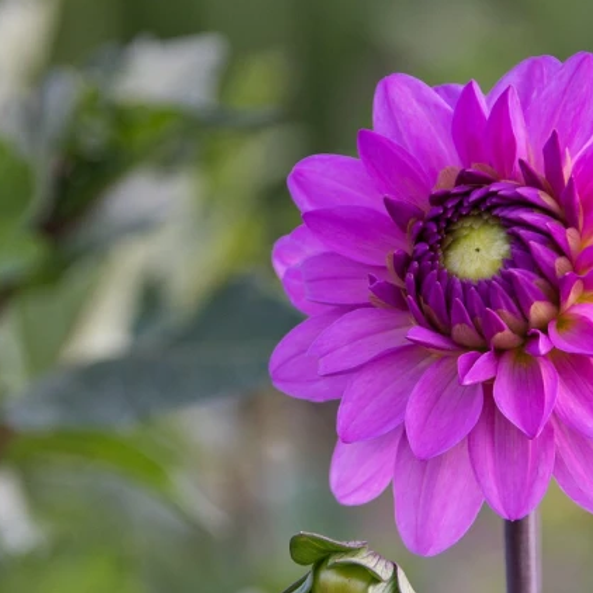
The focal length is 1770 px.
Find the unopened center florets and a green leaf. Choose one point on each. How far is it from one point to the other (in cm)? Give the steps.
Unopened center florets: pixel (475, 246), depth ~ 36.9 cm
Green leaf: pixel (165, 368), depth ~ 53.9 cm
Offset across the image ~ 8.5 cm
Depth offset = 53.9 - 36.9 = 17.0 cm
Straight-line distance = sqrt(offset across the image**2 + depth offset**2) = sqrt(8.5**2 + 17.0**2) = 19.0 cm
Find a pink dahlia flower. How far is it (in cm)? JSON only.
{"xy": [512, 294], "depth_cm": 36.4}
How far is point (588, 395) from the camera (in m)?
0.35
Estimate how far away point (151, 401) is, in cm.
52.4
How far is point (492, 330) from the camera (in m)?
0.36
